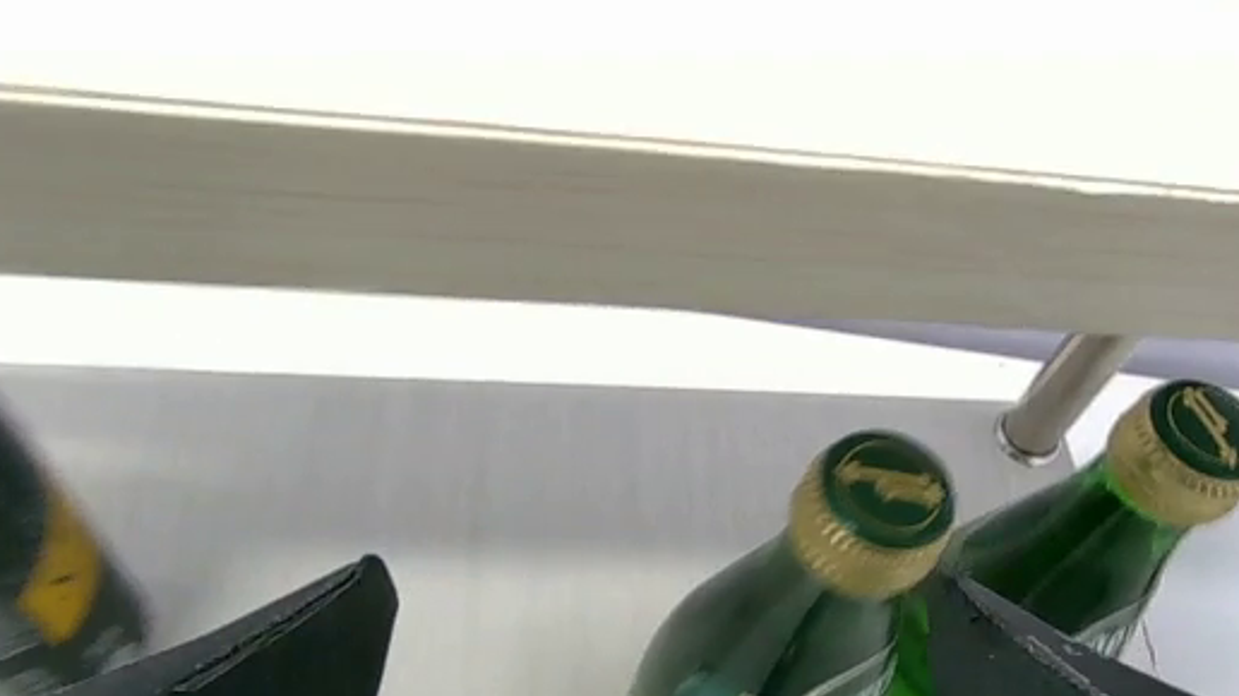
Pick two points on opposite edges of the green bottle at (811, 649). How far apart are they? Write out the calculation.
True size ≈ 4.9 cm
Opposite edges: (695, 592), (886, 687)
Size in pixels = √((886 − 695)² + (687 − 592)²) = 213 px
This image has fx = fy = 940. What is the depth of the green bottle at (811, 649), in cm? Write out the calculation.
Distance from the camera = focal length × true size / size in pixels = 940 × 4.9 / 213 = 21.6 cm
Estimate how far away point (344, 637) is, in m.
0.13
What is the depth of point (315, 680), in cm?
12.2
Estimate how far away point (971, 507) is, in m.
0.39
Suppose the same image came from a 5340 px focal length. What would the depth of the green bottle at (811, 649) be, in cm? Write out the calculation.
Distance from the camera = focal length × true size / size in pixels = 5340 × 4.9 / 213 = 122.8 cm
